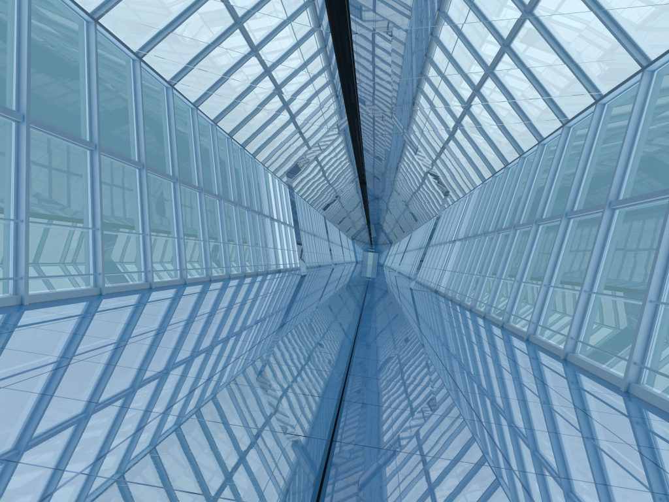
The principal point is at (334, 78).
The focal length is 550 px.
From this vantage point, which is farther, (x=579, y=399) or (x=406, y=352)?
(x=406, y=352)

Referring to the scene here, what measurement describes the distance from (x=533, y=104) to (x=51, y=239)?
3210cm

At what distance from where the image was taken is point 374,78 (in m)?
8.42

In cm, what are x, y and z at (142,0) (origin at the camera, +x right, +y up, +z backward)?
(-276, 112, -792)

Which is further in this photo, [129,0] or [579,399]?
[129,0]

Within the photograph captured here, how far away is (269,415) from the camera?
348 cm

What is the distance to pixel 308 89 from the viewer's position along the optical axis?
9714mm

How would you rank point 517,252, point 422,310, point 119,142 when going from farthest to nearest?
1. point 119,142
2. point 517,252
3. point 422,310

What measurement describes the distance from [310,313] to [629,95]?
31.2 metres

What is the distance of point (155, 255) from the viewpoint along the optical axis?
2812 cm

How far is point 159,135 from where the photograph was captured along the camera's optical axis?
110 ft

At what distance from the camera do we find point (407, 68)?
26.5 feet

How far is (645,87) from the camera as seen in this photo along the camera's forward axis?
29.2 ft

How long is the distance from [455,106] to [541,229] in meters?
17.2

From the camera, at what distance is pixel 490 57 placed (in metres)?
7.88

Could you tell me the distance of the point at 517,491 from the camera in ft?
9.04

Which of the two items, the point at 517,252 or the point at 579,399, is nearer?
the point at 579,399

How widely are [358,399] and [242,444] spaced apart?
1492 millimetres

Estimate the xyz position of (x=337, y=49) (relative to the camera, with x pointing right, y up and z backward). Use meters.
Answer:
(0.04, 0.40, -7.65)

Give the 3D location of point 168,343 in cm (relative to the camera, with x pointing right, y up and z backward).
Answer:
(-160, -256, -535)

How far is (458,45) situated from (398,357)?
3.85 m

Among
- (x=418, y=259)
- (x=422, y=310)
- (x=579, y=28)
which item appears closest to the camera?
(x=579, y=28)

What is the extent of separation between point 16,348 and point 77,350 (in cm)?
46
